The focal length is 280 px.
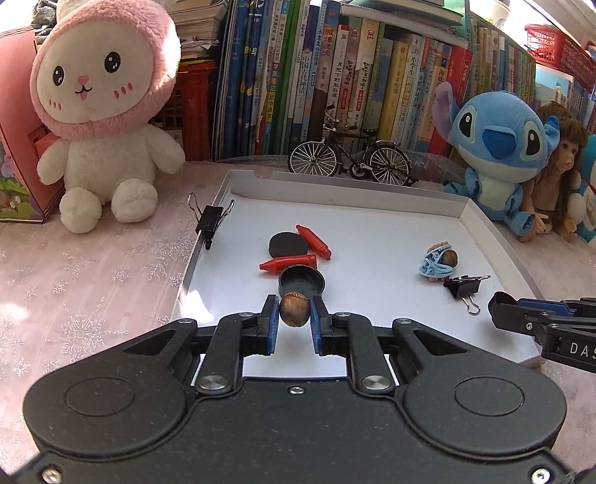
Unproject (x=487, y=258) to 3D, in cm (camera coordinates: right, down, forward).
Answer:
(21.8, 2.7, 26.3)

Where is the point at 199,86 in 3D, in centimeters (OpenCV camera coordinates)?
(-11.9, -18.3, 29.3)

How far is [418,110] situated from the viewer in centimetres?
38.0

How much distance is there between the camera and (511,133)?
0.803 ft

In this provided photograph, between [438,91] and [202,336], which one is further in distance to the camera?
[438,91]

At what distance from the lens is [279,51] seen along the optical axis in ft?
0.996

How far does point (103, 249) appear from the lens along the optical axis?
0.687 ft

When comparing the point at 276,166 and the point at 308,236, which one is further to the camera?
the point at 276,166

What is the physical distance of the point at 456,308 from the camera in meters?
0.206

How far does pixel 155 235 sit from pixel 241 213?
8.7cm

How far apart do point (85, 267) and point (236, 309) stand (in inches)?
5.65

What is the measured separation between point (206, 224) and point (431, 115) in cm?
37.9

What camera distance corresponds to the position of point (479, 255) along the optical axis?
0.882 ft

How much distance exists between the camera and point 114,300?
0.173 meters

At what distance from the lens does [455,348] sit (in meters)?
0.073

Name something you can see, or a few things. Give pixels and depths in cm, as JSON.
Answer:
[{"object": "white tray", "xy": [495, 238], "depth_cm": 25.6}, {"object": "flat black disc", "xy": [288, 244], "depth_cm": 23.6}, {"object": "pink-hooded rabbit plush", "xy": [100, 111], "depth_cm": 18.3}, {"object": "black cap", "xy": [301, 282], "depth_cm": 20.6}, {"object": "brown nut", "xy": [294, 314], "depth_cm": 13.8}, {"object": "model bicycle", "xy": [350, 156], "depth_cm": 36.9}]

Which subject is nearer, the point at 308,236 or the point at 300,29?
the point at 308,236

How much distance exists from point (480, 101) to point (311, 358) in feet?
1.188
